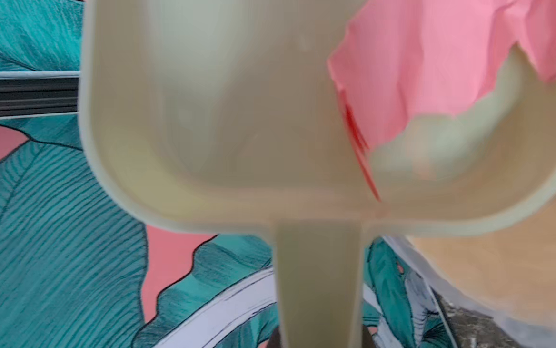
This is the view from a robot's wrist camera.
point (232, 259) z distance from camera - 43.2 cm
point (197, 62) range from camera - 9.7 cm
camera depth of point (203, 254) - 42.4 cm
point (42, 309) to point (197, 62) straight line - 36.4 cm
